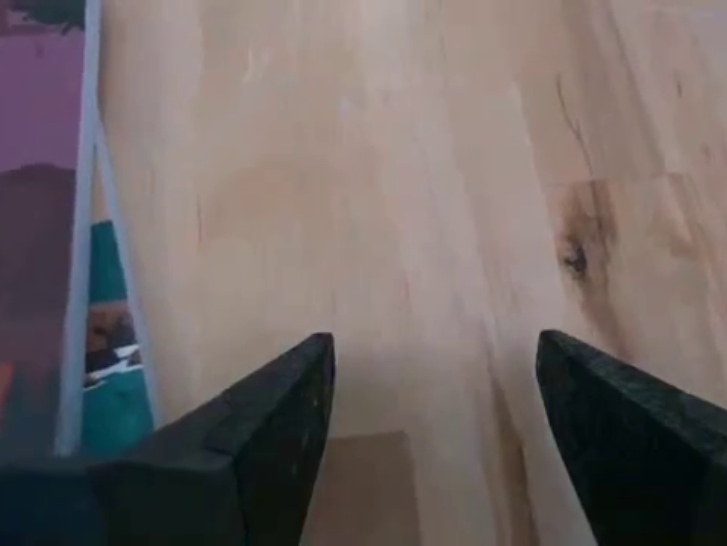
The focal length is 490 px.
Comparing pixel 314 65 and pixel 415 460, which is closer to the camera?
pixel 415 460

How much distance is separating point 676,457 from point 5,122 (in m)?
0.156

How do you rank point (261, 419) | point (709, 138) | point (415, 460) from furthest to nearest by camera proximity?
point (709, 138) → point (415, 460) → point (261, 419)

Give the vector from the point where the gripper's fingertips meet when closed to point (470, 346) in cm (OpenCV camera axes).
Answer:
(0.7, -0.1, 0.5)

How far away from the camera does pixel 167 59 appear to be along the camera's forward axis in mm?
134

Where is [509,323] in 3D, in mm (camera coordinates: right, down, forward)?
(35, 12, 115)

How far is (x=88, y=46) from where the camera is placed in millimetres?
133

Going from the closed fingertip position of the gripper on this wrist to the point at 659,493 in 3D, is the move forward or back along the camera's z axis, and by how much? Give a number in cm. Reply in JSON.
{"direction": "back", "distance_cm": 4.5}

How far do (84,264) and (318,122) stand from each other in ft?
0.215

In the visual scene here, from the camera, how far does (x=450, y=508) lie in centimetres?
10.2

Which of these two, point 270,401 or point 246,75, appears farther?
point 246,75

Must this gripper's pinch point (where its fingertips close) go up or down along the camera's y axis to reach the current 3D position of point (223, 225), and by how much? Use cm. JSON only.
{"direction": "up", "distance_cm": 3.0}

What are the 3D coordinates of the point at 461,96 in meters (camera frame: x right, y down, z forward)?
(0.027, -0.048, 0.133)

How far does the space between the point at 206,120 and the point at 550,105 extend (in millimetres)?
92

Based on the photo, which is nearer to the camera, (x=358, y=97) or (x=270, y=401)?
(x=270, y=401)

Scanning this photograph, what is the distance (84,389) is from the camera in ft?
0.358

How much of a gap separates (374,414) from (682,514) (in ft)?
0.204

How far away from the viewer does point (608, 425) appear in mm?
75

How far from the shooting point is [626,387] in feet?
0.241

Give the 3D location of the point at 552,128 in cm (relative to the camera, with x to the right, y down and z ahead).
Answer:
(5.2, -3.9, 13.1)

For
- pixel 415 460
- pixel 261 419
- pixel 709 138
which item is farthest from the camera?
pixel 709 138

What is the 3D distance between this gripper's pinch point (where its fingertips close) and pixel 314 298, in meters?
0.033

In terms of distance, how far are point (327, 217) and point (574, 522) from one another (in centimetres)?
8.8

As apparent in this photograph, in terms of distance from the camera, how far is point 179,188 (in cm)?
12.3

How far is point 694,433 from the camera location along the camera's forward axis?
0.060 m

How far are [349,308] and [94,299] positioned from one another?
0.057 m

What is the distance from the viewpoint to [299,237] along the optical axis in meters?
0.120
